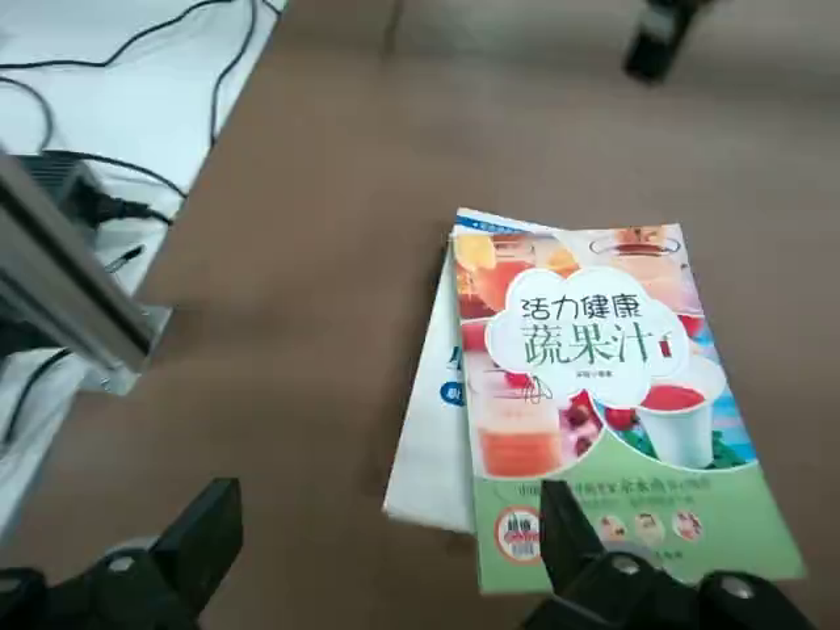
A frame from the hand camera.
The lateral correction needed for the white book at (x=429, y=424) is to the right.
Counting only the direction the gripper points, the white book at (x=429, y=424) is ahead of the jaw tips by seventeen centimetres.
